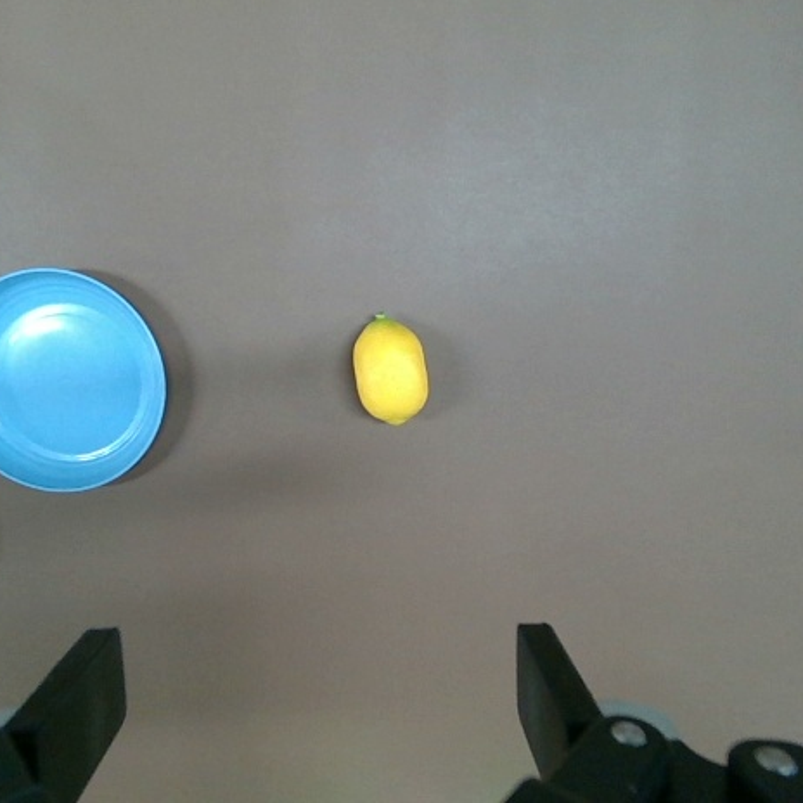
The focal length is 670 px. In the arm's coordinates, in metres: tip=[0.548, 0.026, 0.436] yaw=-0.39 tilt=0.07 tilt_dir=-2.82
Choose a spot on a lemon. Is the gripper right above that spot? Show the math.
Lemon: at (391, 367)
Spot straight below the gripper: (374, 387)
Error right in the image ≈ 0.015 m
Error up in the image ≈ 0.016 m
Image right, in the arm's axes = (cos(yaw), sin(yaw)) = (cos(-0.39), sin(-0.39)) = (0.925, -0.380)
Image up, in the arm's axes = (-sin(yaw), cos(yaw)) = (0.380, 0.925)
Move = error right · image right + error up · image up = 0.015 · (0.925, -0.380) + 0.016 · (0.380, 0.925) = (0.020, 0.009) m
New position = tip + move = (0.548, 0.026) + (0.020, 0.009) = (0.568, 0.035) m
Distance to move = √(0.020² + 0.009²) = 0.022 m
Lined up (within 0.02 m)? 0.022 ≥ 0.02, so no
